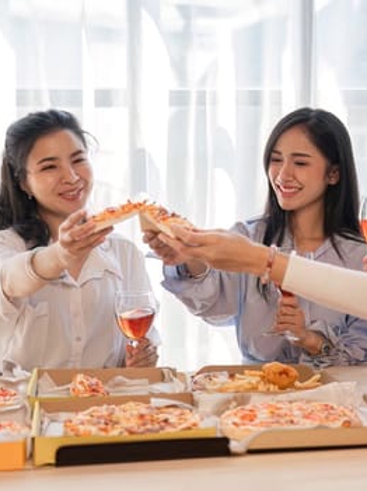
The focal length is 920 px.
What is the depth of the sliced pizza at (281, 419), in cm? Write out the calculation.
Endpoints: (220, 425), (353, 410)
Physical span ≈ 25.9 cm
Apparent span = √((353 − 220)² + (425 − 410)²) = 134 px
Distance from the camera = focal length × physical span / apparent span = 920 × 25.9 / 134 = 177.8 cm
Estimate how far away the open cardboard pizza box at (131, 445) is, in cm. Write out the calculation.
Endpoints: (31, 446), (227, 438)
Physical span ≈ 34.7 cm
Apparent span = √((227 − 31)² + (446 − 438)²) = 196 px
Distance from the camera = focal length × physical span / apparent span = 920 × 34.7 / 196 = 162.9 cm
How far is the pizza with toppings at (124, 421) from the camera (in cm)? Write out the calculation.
Endpoints: (63, 423), (198, 414)
Physical span ≈ 25.4 cm
Apparent span = √((198 − 63)² + (423 − 414)²) = 135 px
Distance from the camera = focal length × physical span / apparent span = 920 × 25.4 / 135 = 173.1 cm
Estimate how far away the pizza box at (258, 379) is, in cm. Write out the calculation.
Endpoints: (191, 378), (324, 378)
Physical span ≈ 31.9 cm
Apparent span = 324 − 191 = 133 px
Distance from the camera = focal length × physical span / apparent span = 920 × 31.9 / 133 = 220.7 cm
